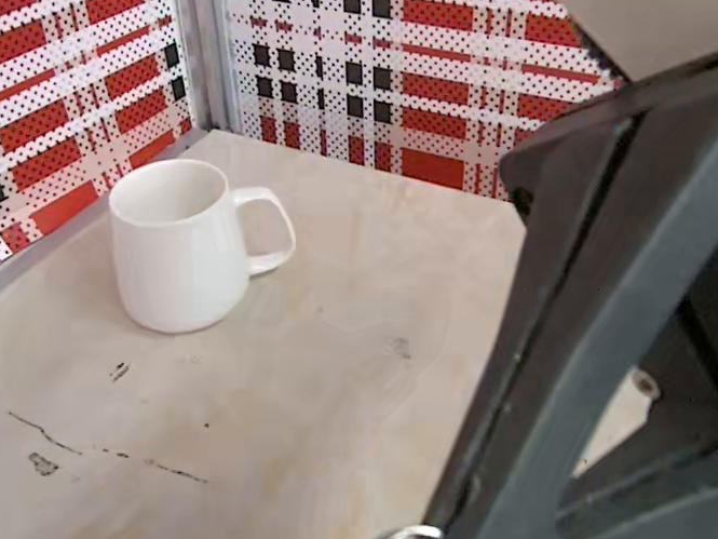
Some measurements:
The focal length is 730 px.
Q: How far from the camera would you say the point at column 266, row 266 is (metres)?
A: 0.553
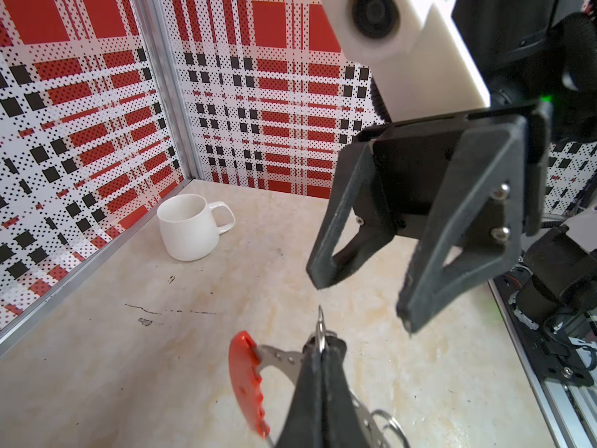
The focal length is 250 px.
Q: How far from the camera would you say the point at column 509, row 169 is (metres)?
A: 0.091
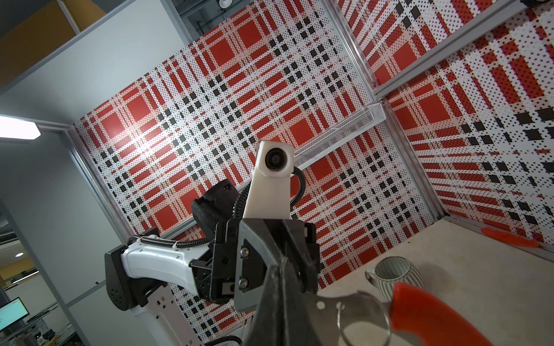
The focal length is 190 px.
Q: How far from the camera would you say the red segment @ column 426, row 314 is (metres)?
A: 0.095
